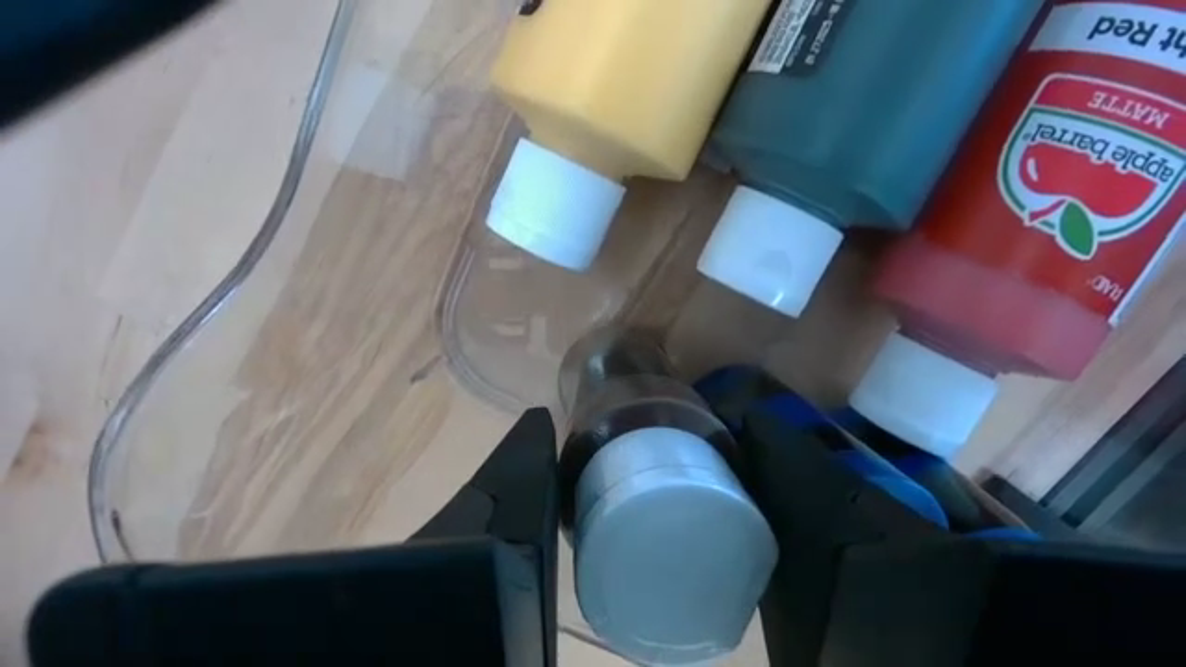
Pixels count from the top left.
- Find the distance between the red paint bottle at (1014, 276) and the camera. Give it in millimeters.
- ~119 millimeters
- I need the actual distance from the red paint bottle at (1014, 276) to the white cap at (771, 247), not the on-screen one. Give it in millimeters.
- ~48 millimeters
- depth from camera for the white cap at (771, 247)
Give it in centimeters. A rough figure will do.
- ~13 centimeters
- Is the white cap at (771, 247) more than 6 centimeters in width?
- No
